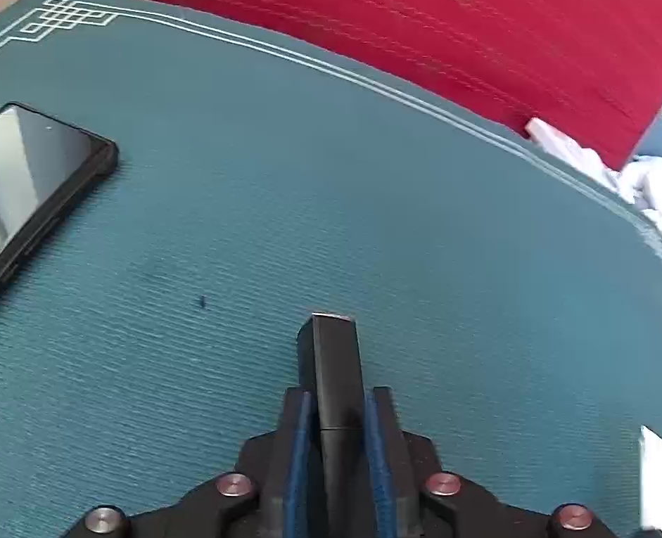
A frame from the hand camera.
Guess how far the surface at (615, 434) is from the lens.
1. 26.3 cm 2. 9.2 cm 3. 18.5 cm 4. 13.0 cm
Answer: 3
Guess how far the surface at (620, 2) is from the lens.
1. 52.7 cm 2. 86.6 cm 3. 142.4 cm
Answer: 2
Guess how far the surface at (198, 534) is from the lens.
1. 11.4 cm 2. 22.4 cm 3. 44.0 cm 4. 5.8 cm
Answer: 4
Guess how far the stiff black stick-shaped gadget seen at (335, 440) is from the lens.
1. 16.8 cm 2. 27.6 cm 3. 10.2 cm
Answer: 3
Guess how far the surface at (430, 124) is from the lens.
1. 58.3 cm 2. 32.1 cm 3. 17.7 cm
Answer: 2
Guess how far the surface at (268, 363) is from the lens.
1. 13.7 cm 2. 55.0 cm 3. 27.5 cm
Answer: 1
